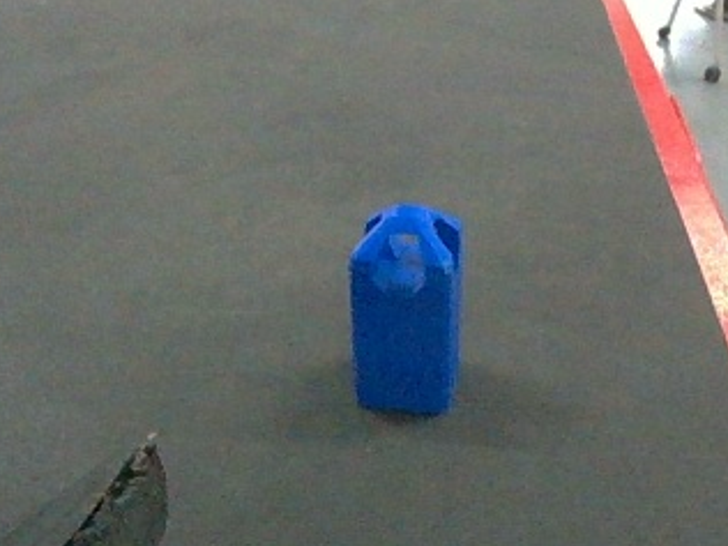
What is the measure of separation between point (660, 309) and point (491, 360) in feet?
0.37

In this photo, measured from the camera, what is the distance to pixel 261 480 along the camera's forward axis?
41.0 cm

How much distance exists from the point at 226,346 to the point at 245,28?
0.61m

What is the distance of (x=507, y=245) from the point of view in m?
0.59

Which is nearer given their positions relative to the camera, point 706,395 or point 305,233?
point 706,395

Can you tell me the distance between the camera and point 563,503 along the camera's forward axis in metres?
0.39

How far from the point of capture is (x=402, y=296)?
40.8 cm

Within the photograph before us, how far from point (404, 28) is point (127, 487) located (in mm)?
976

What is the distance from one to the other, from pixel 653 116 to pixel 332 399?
1.589ft

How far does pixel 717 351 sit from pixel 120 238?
0.38 m

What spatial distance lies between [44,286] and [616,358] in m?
0.33

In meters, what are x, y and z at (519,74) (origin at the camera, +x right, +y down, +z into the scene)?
(0.153, -0.194, 0.886)

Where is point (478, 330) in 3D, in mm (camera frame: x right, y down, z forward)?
(64, 32, 503)

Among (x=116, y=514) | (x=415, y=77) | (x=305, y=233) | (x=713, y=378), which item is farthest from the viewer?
(x=415, y=77)

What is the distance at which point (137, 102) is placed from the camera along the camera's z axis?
2.716ft

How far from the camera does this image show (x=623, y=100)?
82.7 centimetres

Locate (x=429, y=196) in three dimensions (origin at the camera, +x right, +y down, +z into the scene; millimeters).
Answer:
(48, -54, 655)

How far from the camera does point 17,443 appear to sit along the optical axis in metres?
0.44

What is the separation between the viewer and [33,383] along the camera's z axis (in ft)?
1.56

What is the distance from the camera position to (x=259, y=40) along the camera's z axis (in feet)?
3.24

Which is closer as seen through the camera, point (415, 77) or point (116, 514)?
point (116, 514)

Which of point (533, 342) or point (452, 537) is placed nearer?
point (452, 537)

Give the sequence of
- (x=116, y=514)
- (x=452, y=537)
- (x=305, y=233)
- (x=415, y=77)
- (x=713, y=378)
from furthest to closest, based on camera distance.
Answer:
1. (x=415, y=77)
2. (x=305, y=233)
3. (x=713, y=378)
4. (x=452, y=537)
5. (x=116, y=514)
